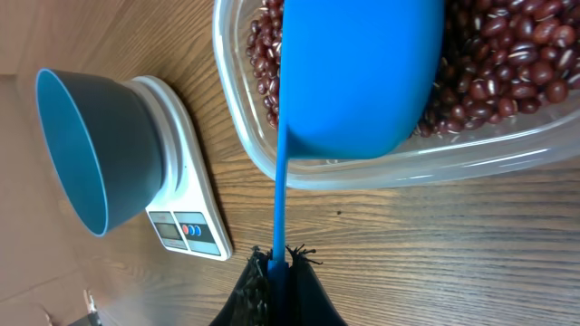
The spot at pixel [167, 25] is at a depth of 30.6cm.
Weighing the spot at pixel [20, 268] against the spot at pixel [112, 101] for camera distance, the nearer is the spot at pixel [112, 101].
Looking at the spot at pixel [82, 109] and the spot at pixel [198, 209], the one further back is the spot at pixel [198, 209].
The distance between the lens and the spot at pixel [121, 221] is 27.9cm.
The estimated depth of the spot at pixel [271, 220] from the camera is 27.7cm.
The spot at pixel [198, 209] lies at a distance from the spot at pixel [20, 268] of about 86.0cm.
The Euclidean distance from the spot at pixel [167, 25] to the spot at pixel [82, 109] measures 13.0cm.
